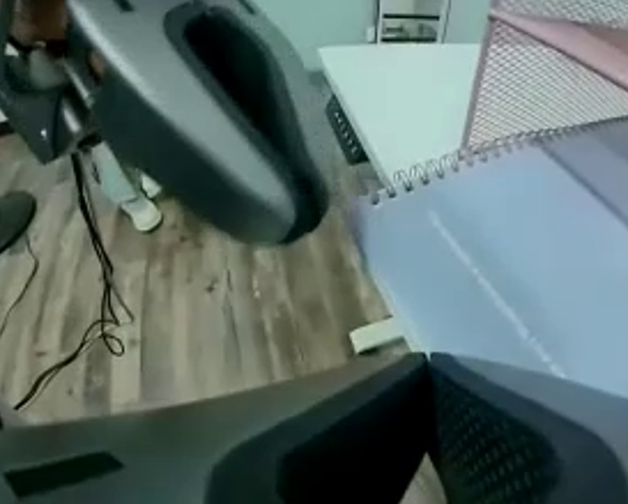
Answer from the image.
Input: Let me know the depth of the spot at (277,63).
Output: 12.9 cm
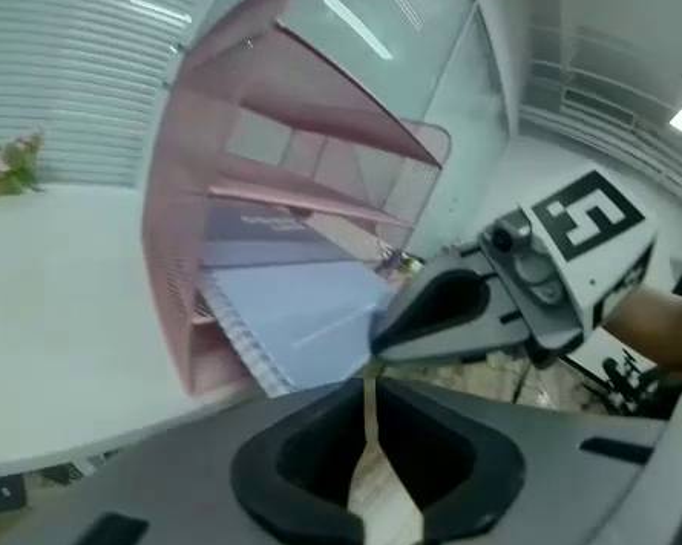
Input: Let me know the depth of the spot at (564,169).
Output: 188.9 cm
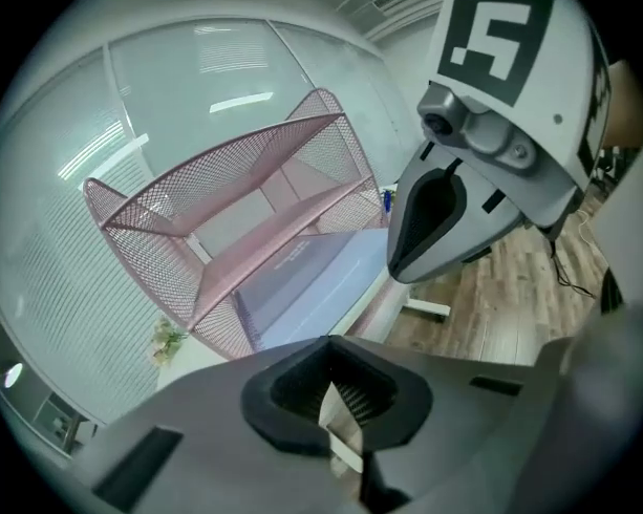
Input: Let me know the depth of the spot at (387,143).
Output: 130.9 cm
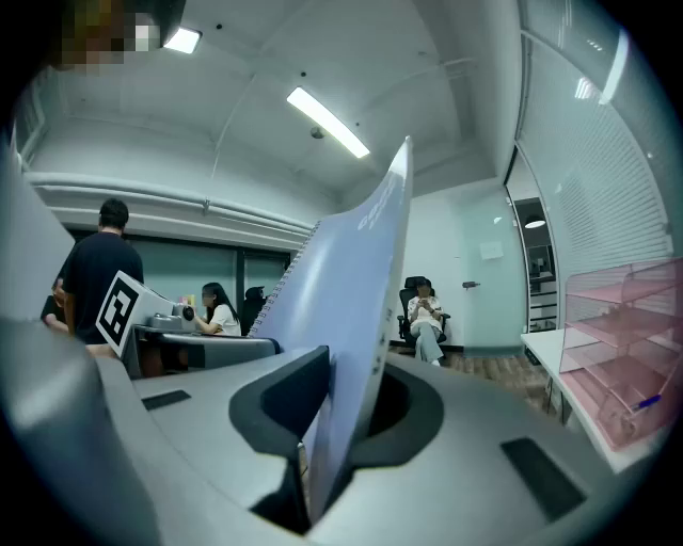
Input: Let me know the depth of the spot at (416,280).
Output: 215.3 cm
